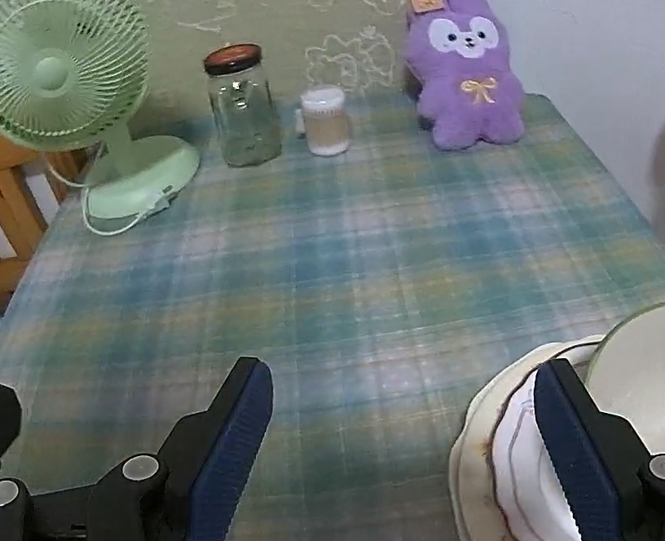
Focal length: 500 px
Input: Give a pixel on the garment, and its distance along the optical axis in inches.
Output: I don't see the garment anywhere in the frame.
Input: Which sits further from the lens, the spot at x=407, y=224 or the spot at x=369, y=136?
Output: The spot at x=369, y=136 is farther.
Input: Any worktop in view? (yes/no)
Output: Yes
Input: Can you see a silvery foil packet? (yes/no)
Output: No
